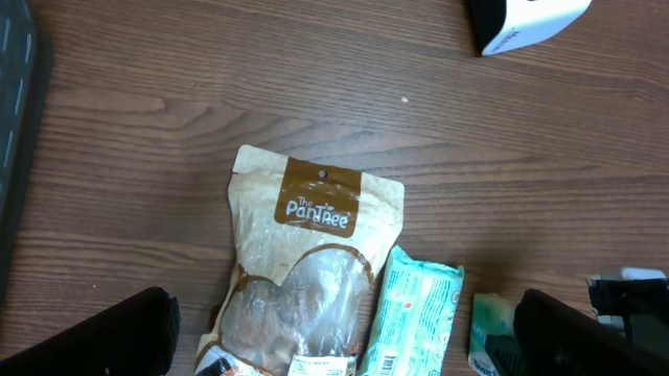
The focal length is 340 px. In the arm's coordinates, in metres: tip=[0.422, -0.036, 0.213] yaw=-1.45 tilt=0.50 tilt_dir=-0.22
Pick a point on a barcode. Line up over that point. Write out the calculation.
Barcode: pixel (389, 358)
Where the gripper would land: (292, 231)
Error right in the picture ≈ 0.089 m
Error up in the picture ≈ -0.116 m
Picture right, in the arm's axes = (cos(yaw), sin(yaw)) = (cos(-1.45), sin(-1.45)) = (0.121, -0.993)
Picture up, in the arm's axes = (-sin(yaw), cos(yaw)) = (0.993, 0.121)
Move = error right × picture right + error up × picture up = 0.089 × (0.121, -0.993) + (-0.116) × (0.993, 0.121) = (-0.104, -0.102) m
Target = tip + move = (0.422, -0.036) + (-0.104, -0.102) = (0.318, -0.138) m
Length of the move = √((-0.104)² + (-0.102)²) = 0.146 m
Lined up to begin with (within 0.02 m)? 0.146 ≥ 0.02, so no
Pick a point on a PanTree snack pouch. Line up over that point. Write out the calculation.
PanTree snack pouch: pixel (319, 213)
Where the gripper would land: (292, 231)
Error right in the picture ≈ 0.023 m
Error up in the picture ≈ 0.014 m
Picture right, in the arm's axes = (cos(yaw), sin(yaw)) = (cos(-1.45), sin(-1.45)) = (0.121, -0.993)
Picture up, in the arm's axes = (-sin(yaw), cos(yaw)) = (0.993, 0.121)
Move = error right × picture right + error up × picture up = 0.023 × (0.121, -0.993) + 0.014 × (0.993, 0.121) = (0.017, -0.021) m
Target = tip + move = (0.422, -0.036) + (0.017, -0.021) = (0.439, -0.057) m
Length of the move = √(0.017² + (-0.021)²) = 0.027 m
Lined up to begin with (within 0.02 m)? 0.027 ≥ 0.02, so no
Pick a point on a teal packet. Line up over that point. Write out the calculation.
Teal packet: pixel (412, 325)
Where the gripper would land: (292, 231)
Error right in the picture ≈ 0.110 m
Error up in the picture ≈ -0.087 m
Picture right, in the arm's axes = (cos(yaw), sin(yaw)) = (cos(-1.45), sin(-1.45)) = (0.121, -0.993)
Picture up, in the arm's axes = (-sin(yaw), cos(yaw)) = (0.993, 0.121)
Move = error right × picture right + error up × picture up = 0.110 × (0.121, -0.993) + (-0.087) × (0.993, 0.121) = (-0.073, -0.120) m
Target = tip + move = (0.422, -0.036) + (-0.073, -0.120) = (0.349, -0.156) m
Length of the move = √((-0.073)² + (-0.120)²) = 0.140 m
Lined up to begin with (within 0.02 m)? 0.140 ≥ 0.02, so no
